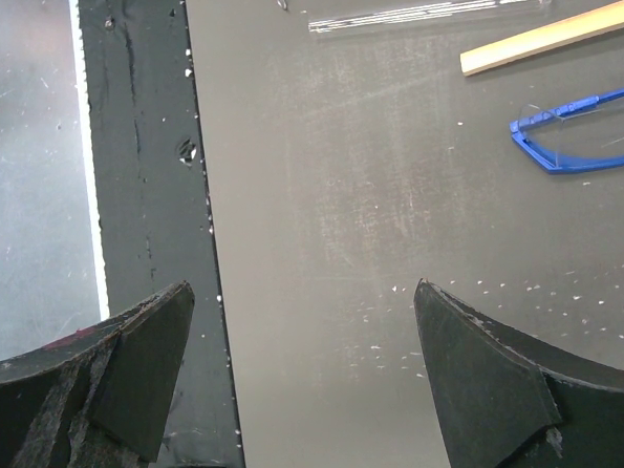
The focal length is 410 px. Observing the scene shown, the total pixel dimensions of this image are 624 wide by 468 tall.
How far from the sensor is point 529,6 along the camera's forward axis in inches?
9.53

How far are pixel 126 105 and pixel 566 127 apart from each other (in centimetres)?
33.7

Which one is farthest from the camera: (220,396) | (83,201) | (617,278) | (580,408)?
(83,201)

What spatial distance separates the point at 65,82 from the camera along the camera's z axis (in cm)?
38.9

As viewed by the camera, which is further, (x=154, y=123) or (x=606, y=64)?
(x=154, y=123)

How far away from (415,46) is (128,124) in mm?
246

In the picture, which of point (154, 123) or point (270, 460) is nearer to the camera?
point (270, 460)

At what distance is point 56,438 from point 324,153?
0.24m

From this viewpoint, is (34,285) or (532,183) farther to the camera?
(34,285)

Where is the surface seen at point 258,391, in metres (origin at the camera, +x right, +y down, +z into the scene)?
(-0.040, 0.117, 0.304)

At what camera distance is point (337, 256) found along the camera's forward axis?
28.4cm

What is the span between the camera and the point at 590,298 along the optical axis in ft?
0.74

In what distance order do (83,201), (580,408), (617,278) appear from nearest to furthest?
1. (580,408)
2. (617,278)
3. (83,201)

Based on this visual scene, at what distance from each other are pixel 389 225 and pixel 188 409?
0.706ft

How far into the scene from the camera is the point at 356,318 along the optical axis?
0.28 m

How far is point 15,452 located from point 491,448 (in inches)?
3.53

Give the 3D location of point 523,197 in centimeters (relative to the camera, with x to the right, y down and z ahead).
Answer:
(12.5, -2.1, 24.0)

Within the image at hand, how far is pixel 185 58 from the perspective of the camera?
0.34 m

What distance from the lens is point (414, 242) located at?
264 millimetres

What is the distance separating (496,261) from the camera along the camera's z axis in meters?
0.24

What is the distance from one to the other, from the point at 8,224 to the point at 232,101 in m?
0.28

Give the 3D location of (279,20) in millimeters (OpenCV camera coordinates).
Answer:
(-24, -160, 308)

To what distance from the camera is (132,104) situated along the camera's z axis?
1.168ft
